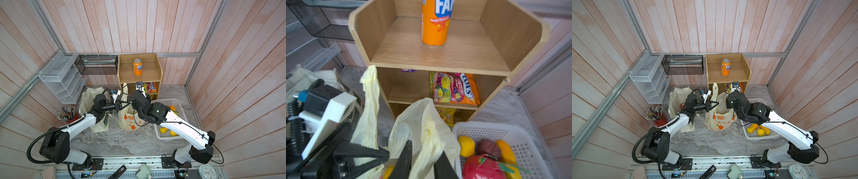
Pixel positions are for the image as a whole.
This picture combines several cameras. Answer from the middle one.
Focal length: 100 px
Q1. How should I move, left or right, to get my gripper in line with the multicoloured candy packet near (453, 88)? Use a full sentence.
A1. To center on the multicoloured candy packet near (453, 88), the arm must translate right.

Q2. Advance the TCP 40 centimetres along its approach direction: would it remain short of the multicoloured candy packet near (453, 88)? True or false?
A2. False

